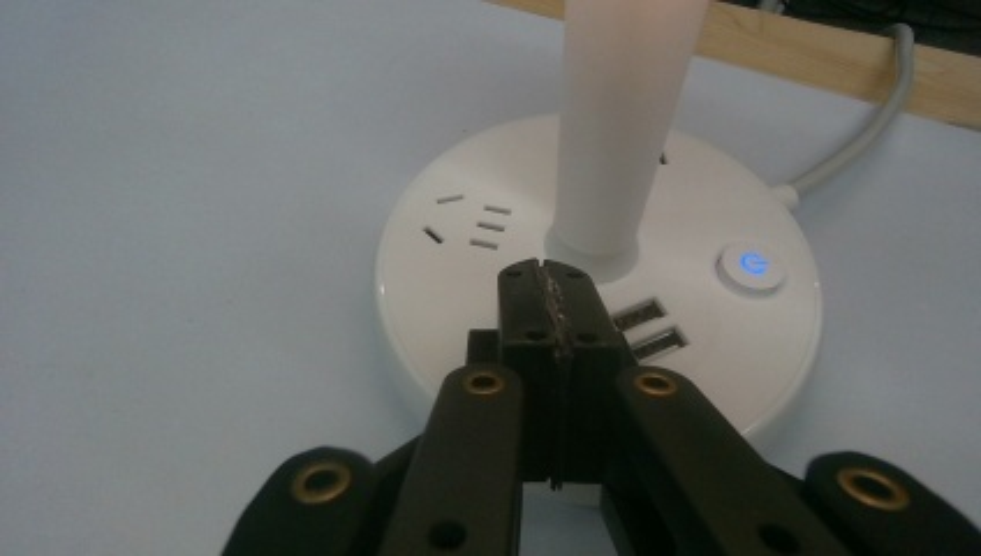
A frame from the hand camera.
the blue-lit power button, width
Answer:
1.6 centimeters
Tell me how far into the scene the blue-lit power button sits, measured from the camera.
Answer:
12.5 centimeters
